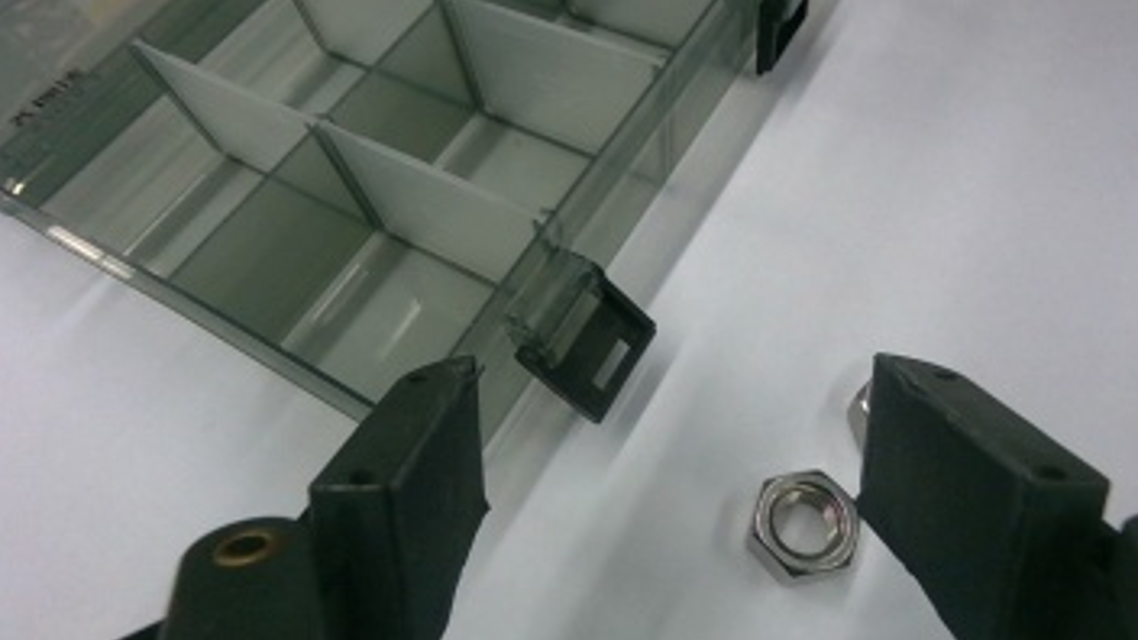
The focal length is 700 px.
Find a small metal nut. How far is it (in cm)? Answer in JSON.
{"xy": [793, 492], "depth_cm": 15.2}
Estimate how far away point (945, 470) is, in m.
0.081
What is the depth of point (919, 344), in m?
0.169
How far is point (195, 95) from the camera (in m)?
0.182
